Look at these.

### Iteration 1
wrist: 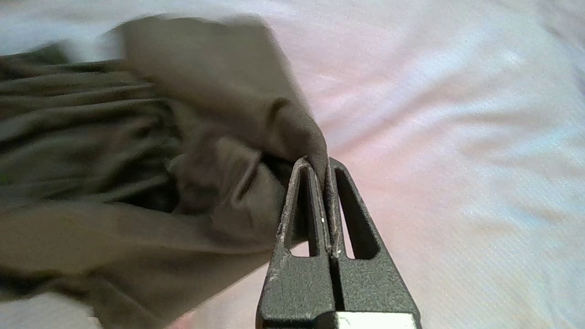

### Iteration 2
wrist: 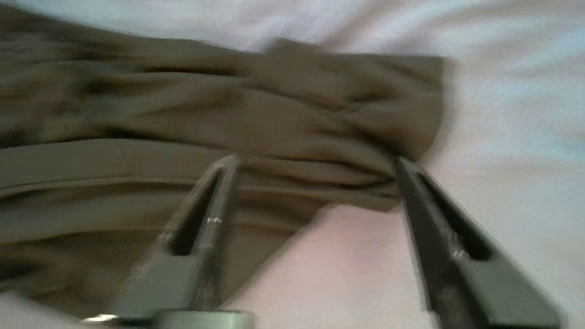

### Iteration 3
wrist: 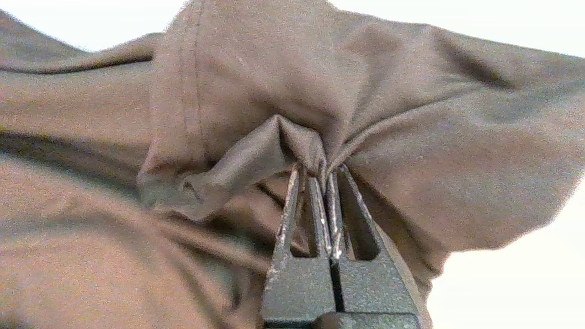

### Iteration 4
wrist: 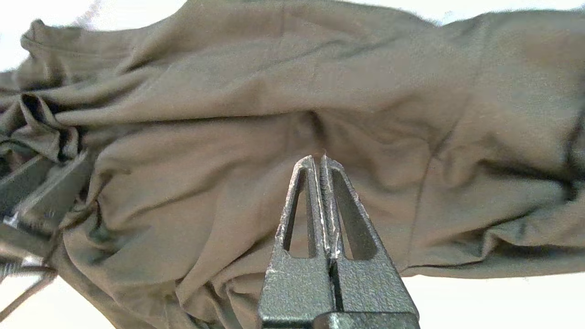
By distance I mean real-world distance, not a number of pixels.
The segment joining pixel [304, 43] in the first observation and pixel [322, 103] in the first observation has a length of 6.9 cm.
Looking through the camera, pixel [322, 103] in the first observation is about 33.2 cm away.
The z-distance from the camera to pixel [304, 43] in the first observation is 32.7 cm.
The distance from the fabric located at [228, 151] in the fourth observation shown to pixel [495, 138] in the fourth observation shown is 18.0 cm.
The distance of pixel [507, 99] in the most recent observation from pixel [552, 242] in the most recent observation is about 9.0 cm.
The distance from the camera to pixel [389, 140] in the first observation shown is 34.3 cm.
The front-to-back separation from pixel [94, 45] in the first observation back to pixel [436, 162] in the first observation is 6.2 cm.
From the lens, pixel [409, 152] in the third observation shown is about 14.0 cm away.
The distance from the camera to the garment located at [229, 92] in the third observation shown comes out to 13.4 cm.
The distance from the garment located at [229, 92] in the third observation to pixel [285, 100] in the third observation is 2.6 cm.
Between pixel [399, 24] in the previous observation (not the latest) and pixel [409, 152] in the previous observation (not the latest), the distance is 6.3 cm.
